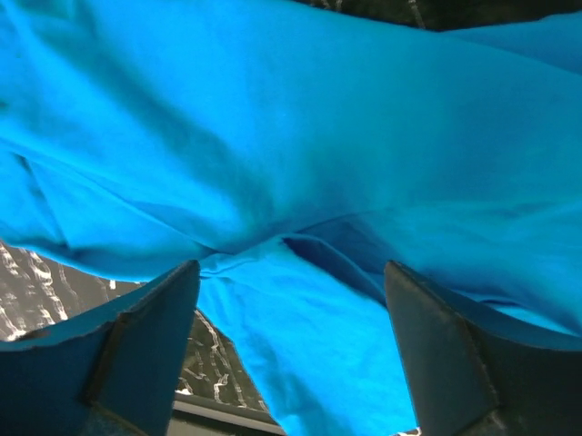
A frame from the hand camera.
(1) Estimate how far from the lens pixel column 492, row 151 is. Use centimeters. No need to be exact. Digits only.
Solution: 14
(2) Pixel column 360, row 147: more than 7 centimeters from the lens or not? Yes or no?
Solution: yes
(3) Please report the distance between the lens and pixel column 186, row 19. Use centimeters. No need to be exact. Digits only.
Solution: 17
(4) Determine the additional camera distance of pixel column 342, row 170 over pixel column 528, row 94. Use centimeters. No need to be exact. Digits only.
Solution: 4
